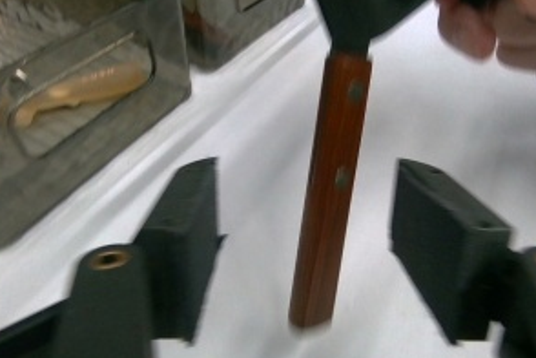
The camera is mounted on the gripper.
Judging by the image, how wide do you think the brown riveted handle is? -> approx. 1.4 centimetres
